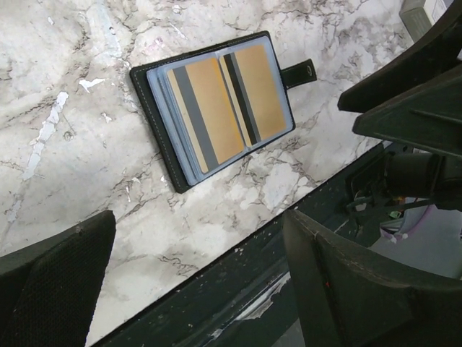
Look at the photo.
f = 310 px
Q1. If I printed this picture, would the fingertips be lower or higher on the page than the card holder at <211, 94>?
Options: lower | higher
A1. lower

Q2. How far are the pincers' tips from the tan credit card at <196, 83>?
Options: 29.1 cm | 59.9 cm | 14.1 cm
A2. 14.1 cm

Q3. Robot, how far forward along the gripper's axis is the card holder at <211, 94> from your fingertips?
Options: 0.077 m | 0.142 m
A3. 0.142 m

